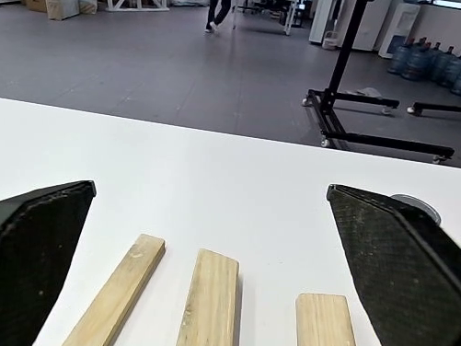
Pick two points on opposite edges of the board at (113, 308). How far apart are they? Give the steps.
Physical size: about 2.7 cm
Endpoints: (96, 297), (126, 317)
Size in pixels = sqrt((126 - 96)^2 + (317 - 297)^2) = 36 px
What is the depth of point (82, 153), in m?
0.38
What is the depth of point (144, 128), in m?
0.46
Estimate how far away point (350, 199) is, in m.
0.08
